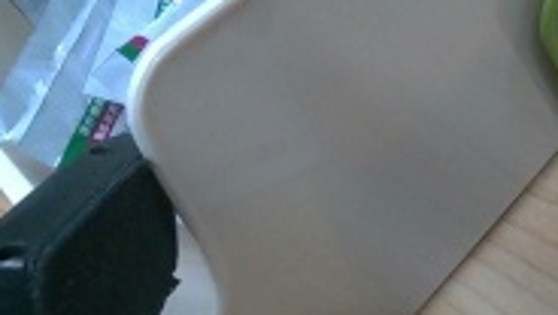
Input: The drawer wall at (362, 149): less than 2 inches from camera? (yes/no)
Output: no
Input: How much distance separates the camera from the spot at pixel (77, 307)? Roughly is fine.
Output: 3 inches
Input: Could you estimate how far the spot at pixel (332, 125) is from the camera? Roughly is fine.
Output: 4 inches
Input: Is the spot at pixel (131, 104) set back farther from the camera than the spot at pixel (498, 137)? (yes/no)
Output: no
Input: How far would I have to move to get from the spot at pixel (89, 201) to the spot at pixel (498, 137) in a straight line? Roughly is fine.
Output: 4 inches
